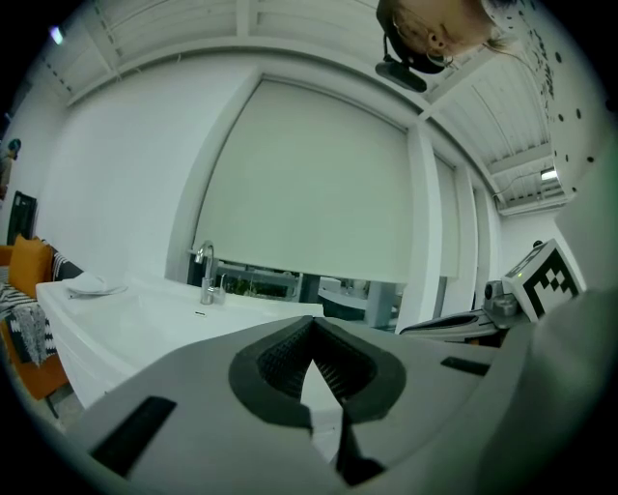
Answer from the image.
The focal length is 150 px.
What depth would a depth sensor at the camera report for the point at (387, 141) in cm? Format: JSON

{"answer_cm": 108}

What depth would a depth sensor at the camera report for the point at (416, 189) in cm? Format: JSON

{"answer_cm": 107}

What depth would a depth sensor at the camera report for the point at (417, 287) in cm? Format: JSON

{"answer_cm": 94}

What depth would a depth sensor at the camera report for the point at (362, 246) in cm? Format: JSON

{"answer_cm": 94}

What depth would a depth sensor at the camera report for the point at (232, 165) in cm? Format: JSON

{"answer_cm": 77}

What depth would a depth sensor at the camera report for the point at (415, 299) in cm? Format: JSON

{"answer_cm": 93}

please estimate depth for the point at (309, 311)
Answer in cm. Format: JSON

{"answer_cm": 62}

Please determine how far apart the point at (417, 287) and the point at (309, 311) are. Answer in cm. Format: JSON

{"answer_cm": 89}

